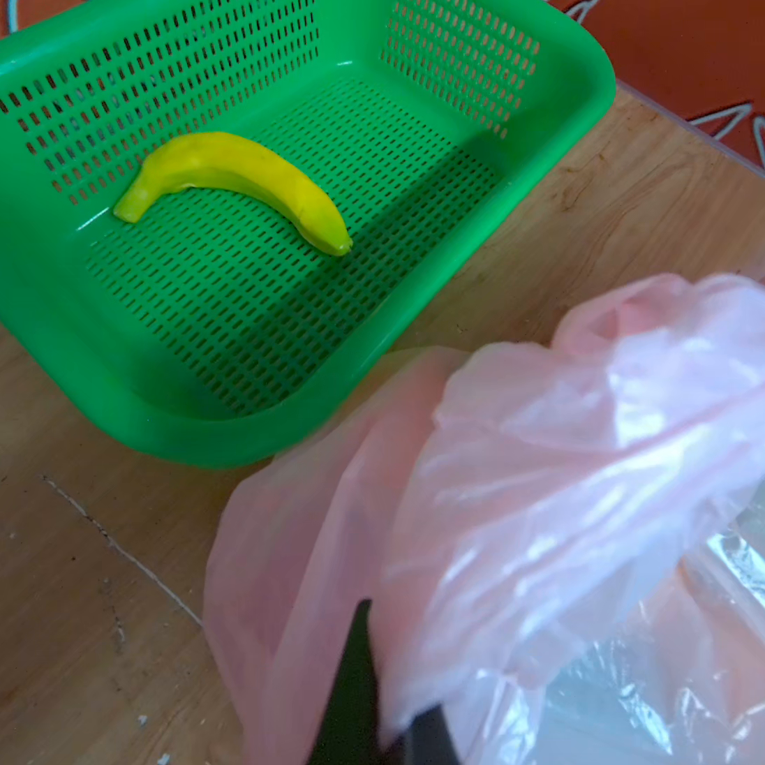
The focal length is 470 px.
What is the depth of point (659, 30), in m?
0.49
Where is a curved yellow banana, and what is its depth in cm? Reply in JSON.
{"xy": [199, 160], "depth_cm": 31.8}
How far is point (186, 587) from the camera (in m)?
0.23
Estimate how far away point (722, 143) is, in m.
0.51
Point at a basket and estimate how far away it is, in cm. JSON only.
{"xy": [414, 79], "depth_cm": 40.8}
